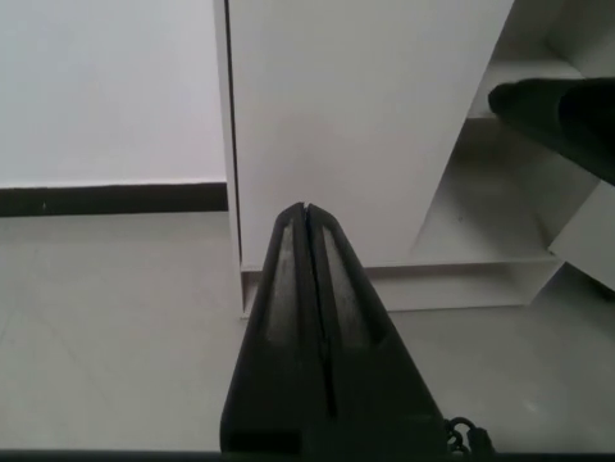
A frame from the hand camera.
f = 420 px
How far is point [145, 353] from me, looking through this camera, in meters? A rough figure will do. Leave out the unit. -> 0.66
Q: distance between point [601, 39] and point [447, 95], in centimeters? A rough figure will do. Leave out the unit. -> 34
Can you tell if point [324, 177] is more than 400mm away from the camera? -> yes
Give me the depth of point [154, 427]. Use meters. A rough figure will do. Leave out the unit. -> 0.59
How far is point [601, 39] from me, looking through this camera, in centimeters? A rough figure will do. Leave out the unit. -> 62
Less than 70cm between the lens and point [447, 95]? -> yes
